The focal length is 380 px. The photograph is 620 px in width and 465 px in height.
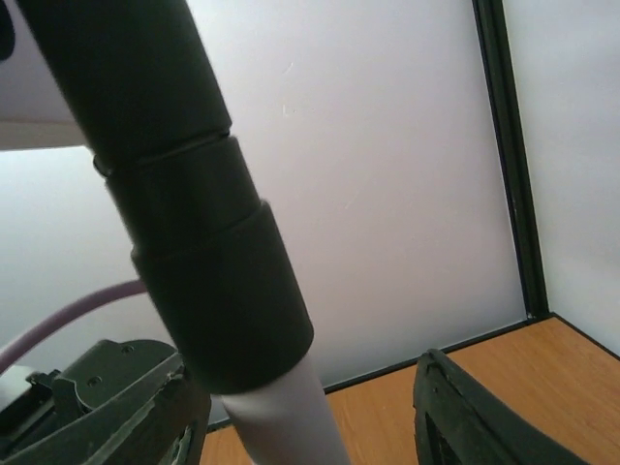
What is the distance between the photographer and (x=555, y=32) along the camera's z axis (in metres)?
0.47

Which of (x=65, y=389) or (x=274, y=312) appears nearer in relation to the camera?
(x=274, y=312)

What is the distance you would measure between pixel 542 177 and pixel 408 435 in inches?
17.06

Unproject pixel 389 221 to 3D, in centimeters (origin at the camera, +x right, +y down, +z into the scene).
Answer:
(13.8, -1.6, 65.2)

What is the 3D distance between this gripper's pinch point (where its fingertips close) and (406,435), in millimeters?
506

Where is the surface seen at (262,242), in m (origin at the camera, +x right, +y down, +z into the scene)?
(-0.008, 0.002, 0.063)

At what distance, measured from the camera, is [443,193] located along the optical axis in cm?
64.5

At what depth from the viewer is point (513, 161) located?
617mm

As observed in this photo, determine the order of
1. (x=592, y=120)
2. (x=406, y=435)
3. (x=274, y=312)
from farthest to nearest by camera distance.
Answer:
(x=406, y=435) > (x=592, y=120) > (x=274, y=312)

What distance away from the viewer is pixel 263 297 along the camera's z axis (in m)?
0.06

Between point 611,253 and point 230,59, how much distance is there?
59.1 centimetres

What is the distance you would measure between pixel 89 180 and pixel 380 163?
461 millimetres

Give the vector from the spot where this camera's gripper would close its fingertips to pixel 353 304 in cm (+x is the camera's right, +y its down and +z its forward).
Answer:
(7.7, 10.2, 59.5)

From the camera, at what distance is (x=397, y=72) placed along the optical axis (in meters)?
0.59

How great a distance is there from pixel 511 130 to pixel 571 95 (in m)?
0.13

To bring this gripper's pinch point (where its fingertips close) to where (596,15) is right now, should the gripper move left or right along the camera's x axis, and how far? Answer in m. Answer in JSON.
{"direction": "right", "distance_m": 0.308}

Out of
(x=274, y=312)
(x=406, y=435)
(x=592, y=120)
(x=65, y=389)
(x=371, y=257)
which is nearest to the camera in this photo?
(x=274, y=312)

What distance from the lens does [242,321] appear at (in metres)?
0.06

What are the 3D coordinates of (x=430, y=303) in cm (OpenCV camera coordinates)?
(22.4, 13.5, 70.2)

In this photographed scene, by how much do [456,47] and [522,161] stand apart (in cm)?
21.0

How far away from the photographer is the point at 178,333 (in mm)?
64

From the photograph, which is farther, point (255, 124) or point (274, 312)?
point (255, 124)

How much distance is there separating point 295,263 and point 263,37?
36.2cm

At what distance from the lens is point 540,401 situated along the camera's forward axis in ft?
1.64

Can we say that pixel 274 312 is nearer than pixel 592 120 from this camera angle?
Yes

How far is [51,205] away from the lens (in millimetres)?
592

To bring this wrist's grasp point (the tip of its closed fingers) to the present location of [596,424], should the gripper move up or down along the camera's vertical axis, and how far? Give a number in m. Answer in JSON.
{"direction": "down", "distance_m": 0.200}
